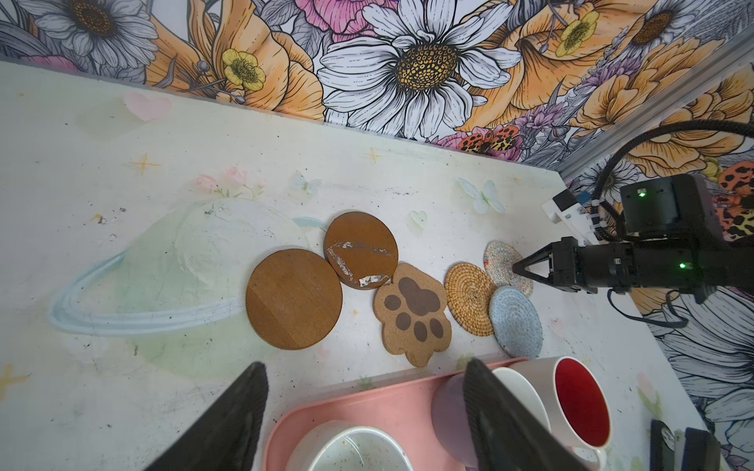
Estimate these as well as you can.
[request] In the end effector frame, what up/down move lines me up with the pink tray @ 394,408? No need to be exact.
[reply] Down: 22 cm
[request] How far forward along the gripper's pointing direction does the scuffed brown disc @ 294,293 sit relative to the gripper's fingertips? No need to be exact.
[reply] 18 cm
[request] The rattan coaster @ 469,287: left or right of the hand?
[reply] Right
